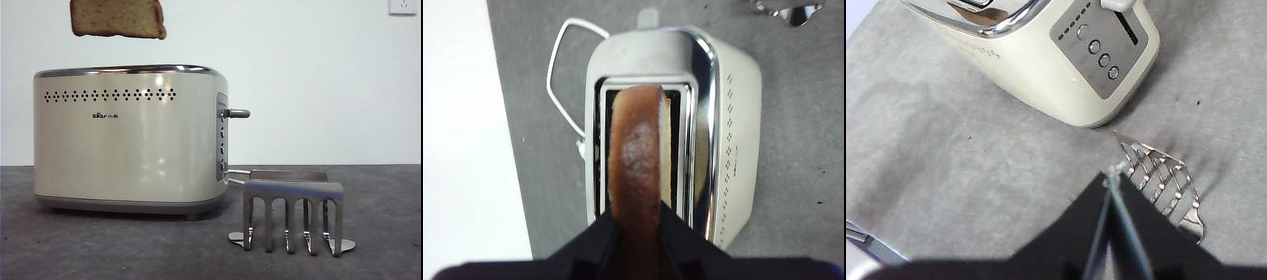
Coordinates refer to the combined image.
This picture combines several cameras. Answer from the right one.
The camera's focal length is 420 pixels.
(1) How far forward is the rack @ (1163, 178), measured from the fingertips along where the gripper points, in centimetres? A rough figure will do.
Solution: 23 cm
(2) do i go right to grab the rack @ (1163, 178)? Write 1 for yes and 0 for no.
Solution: 1
